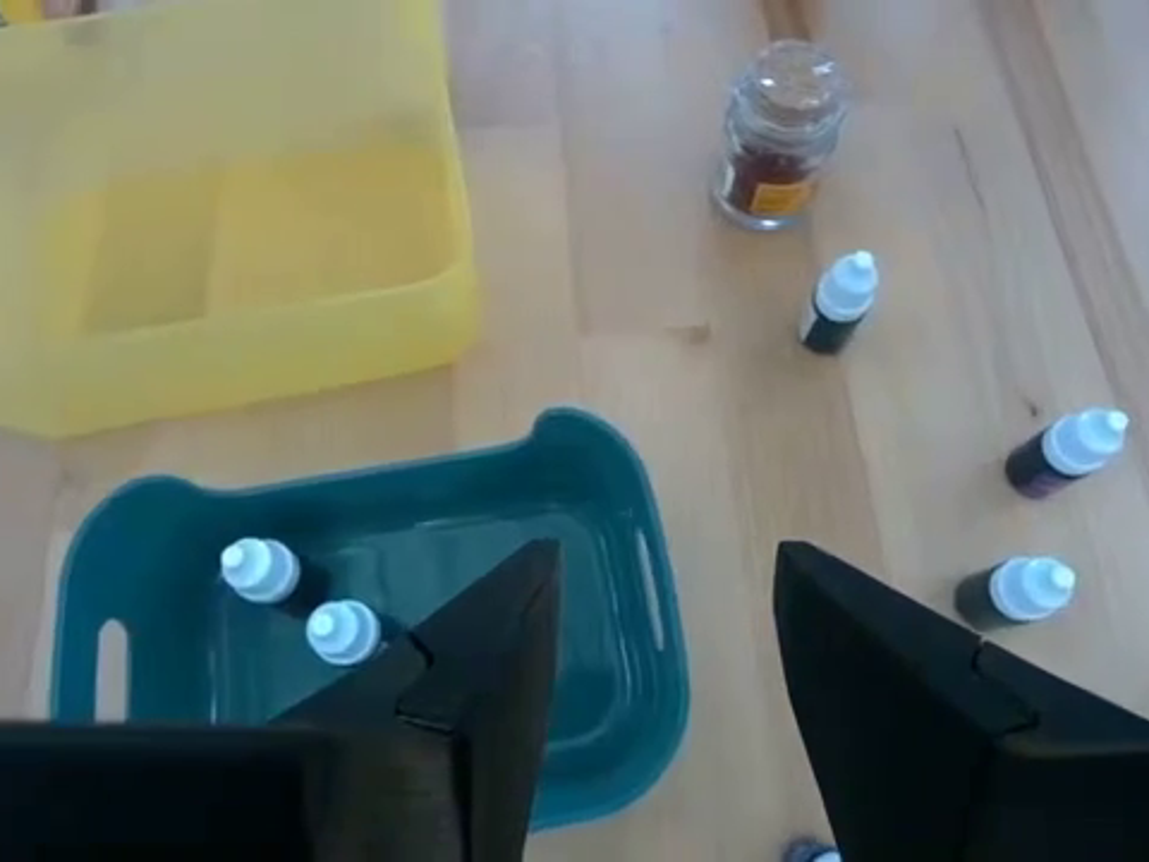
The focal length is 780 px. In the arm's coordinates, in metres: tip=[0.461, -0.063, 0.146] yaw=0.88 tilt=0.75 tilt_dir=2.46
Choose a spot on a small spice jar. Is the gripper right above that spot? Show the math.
Small spice jar: pixel (774, 135)
Going straight down, the gripper lands at: (633, 680)
Offset right in the image: about 0.050 m
Offset up in the image: about 0.171 m
Image right, in the arm's axes = (cos(yaw), sin(yaw)) = (cos(0.88), sin(0.88)) = (0.637, 0.771)
Image up, in the arm's axes = (-sin(yaw), cos(yaw)) = (-0.771, 0.637)
Move = offset right * image right + offset up * image up = 0.050 * (0.637, 0.771) + 0.171 * (-0.771, 0.637) = (-0.100, 0.147) m
New position = tip + move = (0.461, -0.063) + (-0.100, 0.147) = (0.361, 0.084) m
Length of the move = sqrt((-0.100)^2 + 0.147^2) = 0.178 m
Lined up (within 0.02 m)? 0.178 >= 0.02, so no
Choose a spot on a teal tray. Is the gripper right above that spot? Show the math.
Teal tray: pixel (539, 518)
Going straight down, the gripper lands at: (633, 680)
Offset right in the image: about -0.030 m
Offset up in the image: about 0.053 m
Image right, in the arm's axes = (cos(yaw), sin(yaw)) = (cos(0.88), sin(0.88)) = (0.637, 0.771)
Image up, in the arm's axes = (-sin(yaw), cos(yaw)) = (-0.771, 0.637)
Move = offset right * image right + offset up * image up = -0.030 * (0.637, 0.771) + 0.053 * (-0.771, 0.637) = (-0.060, 0.011) m
New position = tip + move = (0.461, -0.063) + (-0.060, 0.011) = (0.401, -0.052) m
Length of the move = sqrt((-0.060)^2 + 0.011^2) = 0.061 m
Lined up (within 0.02 m)? 0.061 >= 0.02, so no
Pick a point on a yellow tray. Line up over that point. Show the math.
Yellow tray: pixel (132, 231)
Going straight down, the gripper lands at: (633, 680)
Offset right in the image: about -0.194 m
Offset up in the image: about 0.172 m
Image right, in the arm's axes = (cos(yaw), sin(yaw)) = (cos(0.88), sin(0.88)) = (0.637, 0.771)
Image up, in the arm's axes = (-sin(yaw), cos(yaw)) = (-0.771, 0.637)
Move = offset right * image right + offset up * image up = -0.194 * (0.637, 0.771) + 0.172 * (-0.771, 0.637) = (-0.256, -0.040) m
New position = tip + move = (0.461, -0.063) + (-0.256, -0.040) = (0.205, -0.103) m
Length of the move = sqrt((-0.256)^2 + (-0.040)^2) = 0.259 m
Lined up before the move (within 0.02 m)? 0.259 >= 0.02, so no
